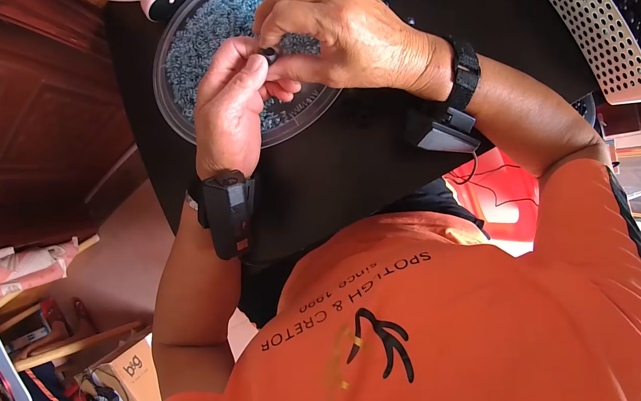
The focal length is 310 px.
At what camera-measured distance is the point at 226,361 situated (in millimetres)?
305

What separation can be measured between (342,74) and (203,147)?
4.69 inches

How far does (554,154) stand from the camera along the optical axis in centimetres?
23.4

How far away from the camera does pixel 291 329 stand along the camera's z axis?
0.835 ft

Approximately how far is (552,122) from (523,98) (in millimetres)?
38

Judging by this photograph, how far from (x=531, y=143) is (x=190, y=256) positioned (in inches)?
13.18

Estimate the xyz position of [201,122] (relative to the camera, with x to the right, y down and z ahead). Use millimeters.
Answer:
(-90, -60, 218)

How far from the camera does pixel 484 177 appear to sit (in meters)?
0.877

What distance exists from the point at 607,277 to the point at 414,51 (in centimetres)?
20.8

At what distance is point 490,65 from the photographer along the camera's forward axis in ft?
0.731

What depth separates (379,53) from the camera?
0.195 metres

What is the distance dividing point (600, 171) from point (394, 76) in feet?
0.661

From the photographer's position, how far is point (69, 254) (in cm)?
101.5

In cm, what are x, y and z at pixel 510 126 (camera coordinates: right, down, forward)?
(16.9, -6.8, 23.3)

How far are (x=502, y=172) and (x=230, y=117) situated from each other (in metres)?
0.933

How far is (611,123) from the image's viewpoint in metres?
0.477

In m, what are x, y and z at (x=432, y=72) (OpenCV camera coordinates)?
(0.087, -0.100, 0.215)

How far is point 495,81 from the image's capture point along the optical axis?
8.67 inches
